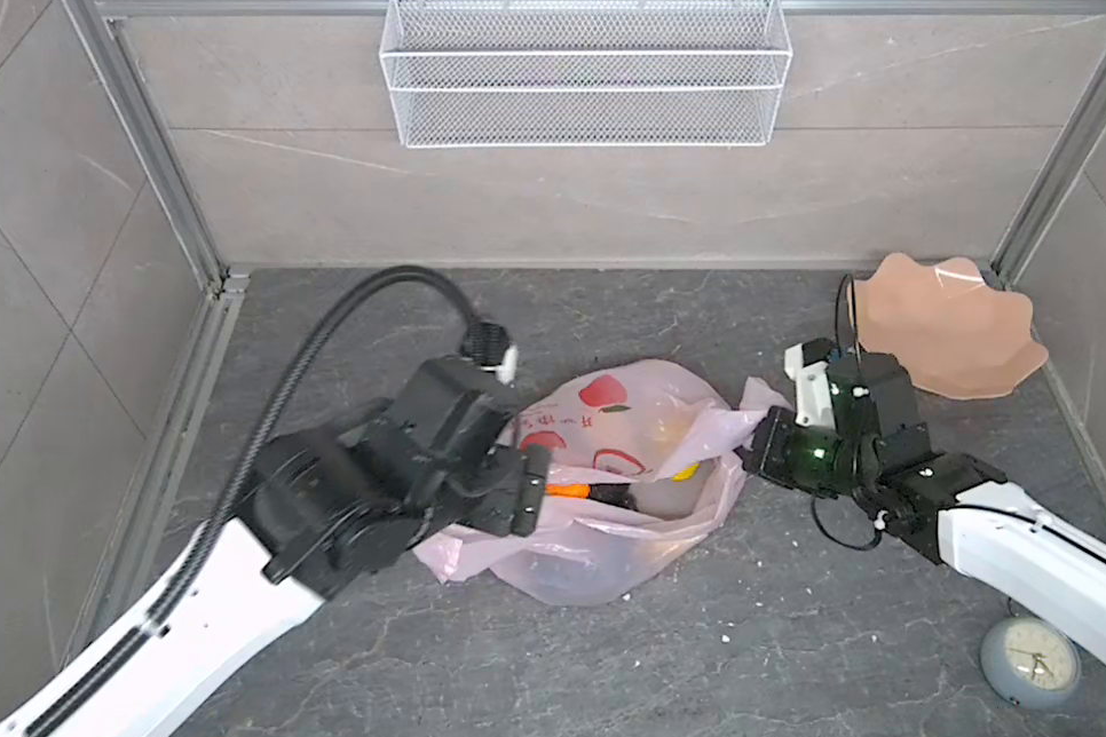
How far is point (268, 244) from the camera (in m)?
1.229
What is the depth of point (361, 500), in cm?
43.8
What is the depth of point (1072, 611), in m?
0.517
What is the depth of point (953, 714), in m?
0.838
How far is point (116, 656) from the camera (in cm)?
40.8
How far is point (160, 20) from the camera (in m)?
0.962
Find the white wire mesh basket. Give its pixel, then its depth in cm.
(694, 84), 95.1 cm
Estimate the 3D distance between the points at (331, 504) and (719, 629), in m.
0.581
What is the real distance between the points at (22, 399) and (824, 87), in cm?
97.8
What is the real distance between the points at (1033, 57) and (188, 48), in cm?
101.5
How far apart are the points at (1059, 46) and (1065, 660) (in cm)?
70.0
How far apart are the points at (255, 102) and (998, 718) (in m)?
1.087
